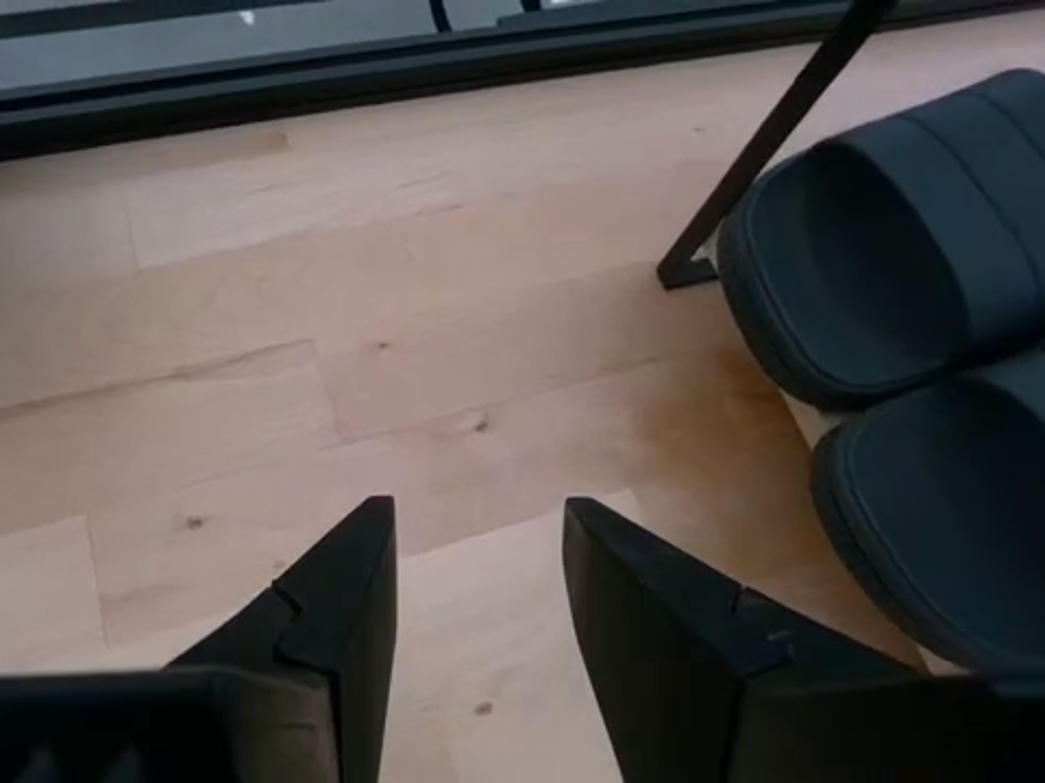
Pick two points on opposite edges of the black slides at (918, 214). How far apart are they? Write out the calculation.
Physical size ≈ 8.7 cm
Edge pixels: (883, 119), (973, 362)
Apparent size = √((973 - 883)² + (362 - 119)²) = 259 px
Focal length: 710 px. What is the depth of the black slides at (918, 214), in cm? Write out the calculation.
Distance = focal length · physical size / apparent size = 710 · 8.7 / 259 = 23.8 cm
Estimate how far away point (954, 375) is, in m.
0.225
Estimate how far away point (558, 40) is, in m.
0.348
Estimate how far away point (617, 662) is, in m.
0.085
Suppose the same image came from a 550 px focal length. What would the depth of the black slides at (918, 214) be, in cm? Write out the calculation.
Distance = focal length · physical size / apparent size = 550 · 8.7 / 259 = 18.5 cm
